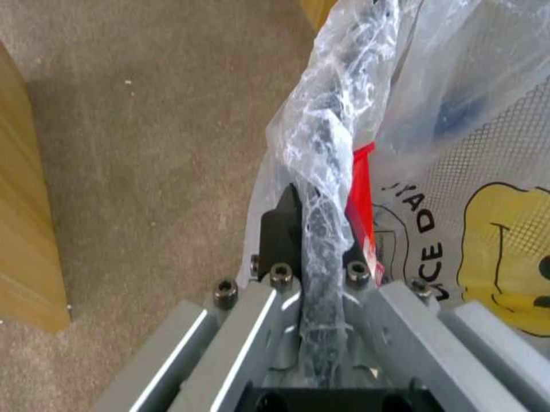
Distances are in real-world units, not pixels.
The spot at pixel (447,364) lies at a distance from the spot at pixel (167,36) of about 29.6 inches.
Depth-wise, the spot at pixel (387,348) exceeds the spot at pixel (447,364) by 0.8 inches.
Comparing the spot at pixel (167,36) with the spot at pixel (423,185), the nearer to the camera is the spot at pixel (423,185).
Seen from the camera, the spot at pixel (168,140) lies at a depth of 22.2 inches.
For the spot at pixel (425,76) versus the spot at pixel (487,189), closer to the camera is the spot at pixel (425,76).
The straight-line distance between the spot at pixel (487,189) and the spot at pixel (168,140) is 20.6 inches.
